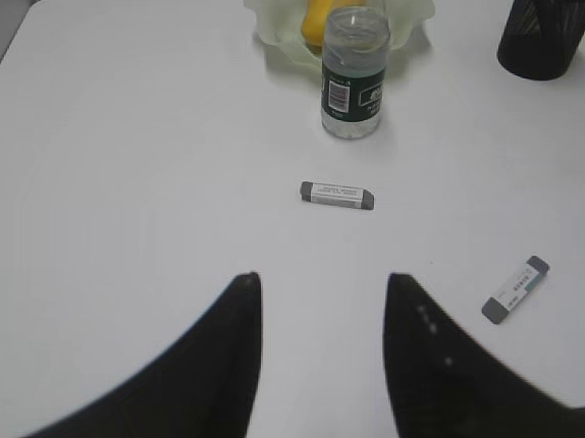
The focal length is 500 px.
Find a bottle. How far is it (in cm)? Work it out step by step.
Location: (357, 31)
Edge pixels: (324, 40), (389, 45)
Apparent size = sqrt((389 - 324)**2 + (45 - 40)**2) = 65 px
Physical size ~ 5.5 cm
Distance from the camera = focal length * physical size / apparent size = 500 * 5.5 / 65 = 42.3 cm
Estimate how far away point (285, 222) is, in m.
0.426
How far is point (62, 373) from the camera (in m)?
0.343
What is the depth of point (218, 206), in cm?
43.7
